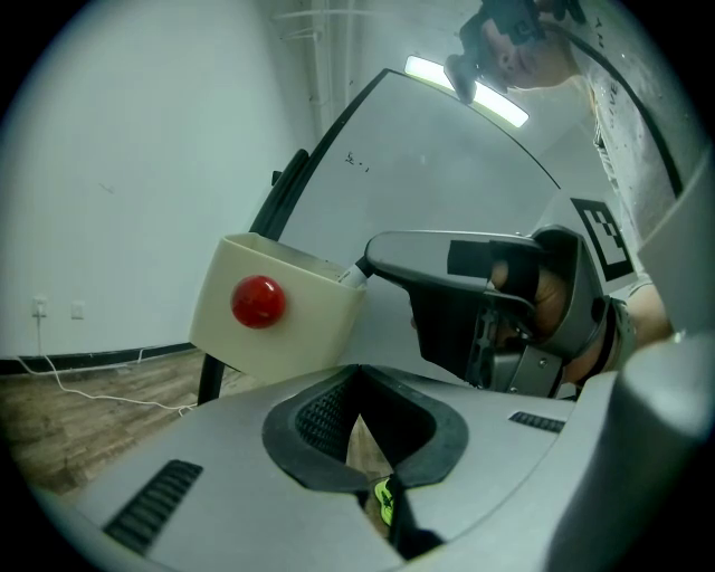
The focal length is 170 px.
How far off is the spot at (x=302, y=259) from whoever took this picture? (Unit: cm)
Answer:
Around 15.6 centimeters.
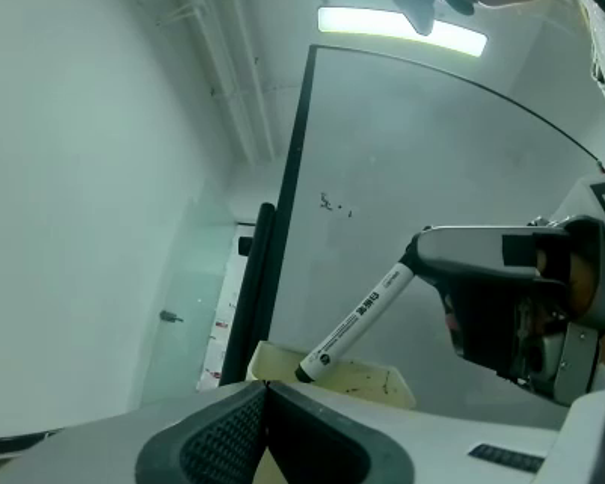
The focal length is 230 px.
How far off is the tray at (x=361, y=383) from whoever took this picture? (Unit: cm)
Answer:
Around 16.2 centimeters.
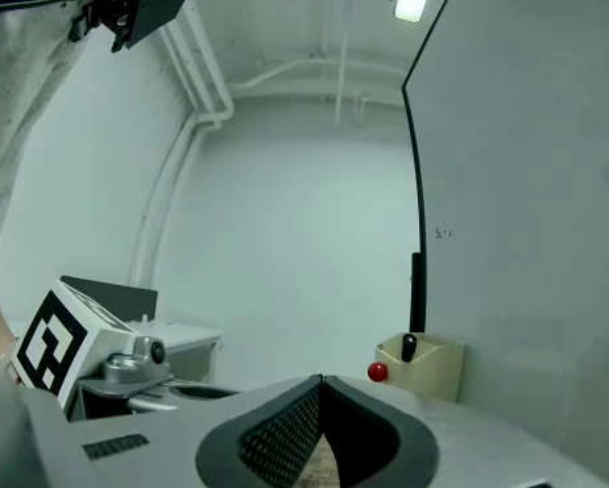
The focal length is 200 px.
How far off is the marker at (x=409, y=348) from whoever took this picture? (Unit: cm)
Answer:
Around 19.7 centimeters.
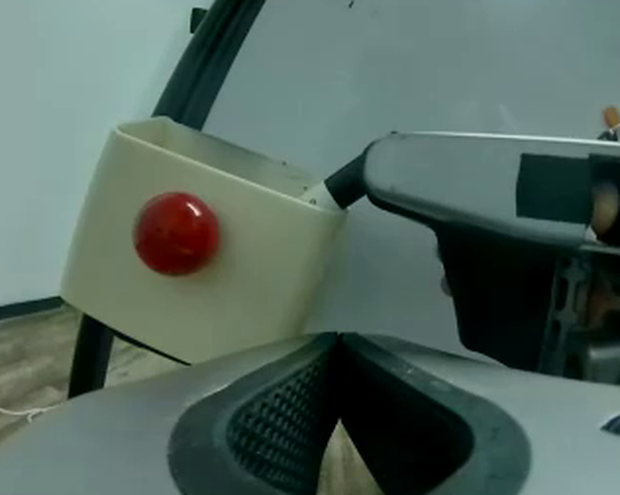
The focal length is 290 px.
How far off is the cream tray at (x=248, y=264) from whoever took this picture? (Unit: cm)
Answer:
Around 11.7 centimeters.
